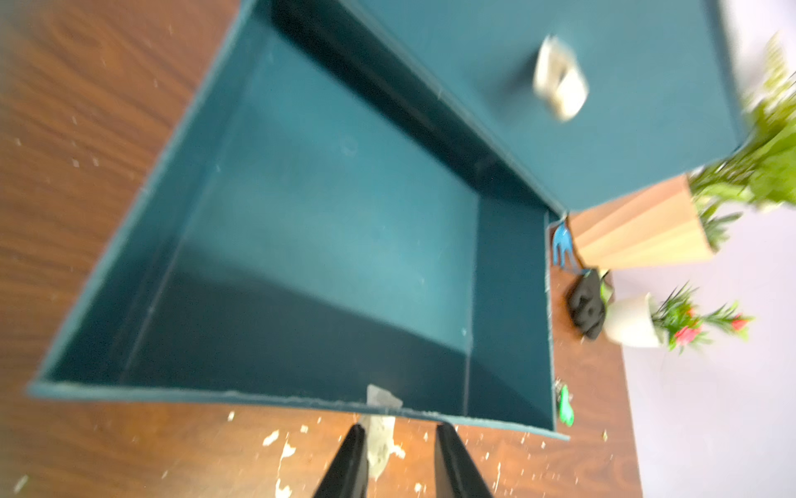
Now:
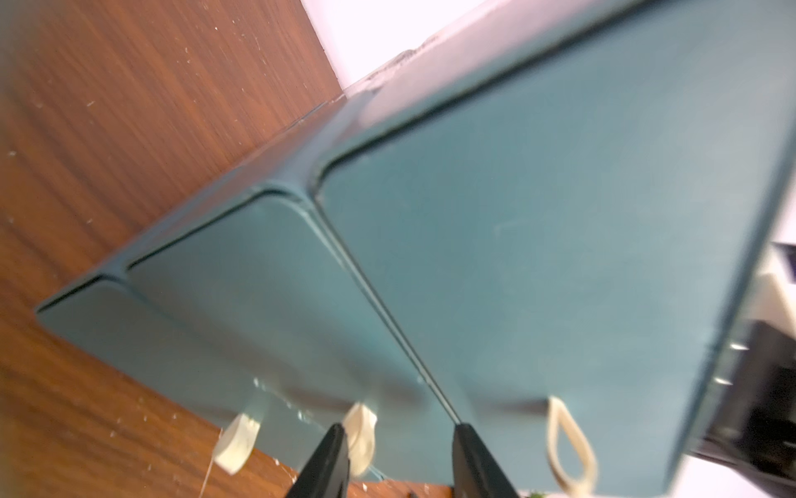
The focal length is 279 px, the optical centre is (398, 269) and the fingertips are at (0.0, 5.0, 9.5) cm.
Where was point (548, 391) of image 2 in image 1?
[544, 34]
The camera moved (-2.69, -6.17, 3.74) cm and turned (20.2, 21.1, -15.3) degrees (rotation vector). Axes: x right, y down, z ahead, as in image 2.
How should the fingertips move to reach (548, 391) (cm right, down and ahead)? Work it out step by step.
Same point in image 1: (544, 34)
Lens distortion: small, but non-square pixels can throw off triangulation
Depth by eye ≈ 9.1 cm
Right of the camera ≈ 4.9 cm
Down from the camera ≈ 3.7 cm
From the fingertips = (right, down, depth) - fingertips = (4.9, 3.7, 9.1) - (0.0, 5.0, 9.5) = (4.9, -1.3, -0.4) cm
Would closing now pinch that exact spot? maybe
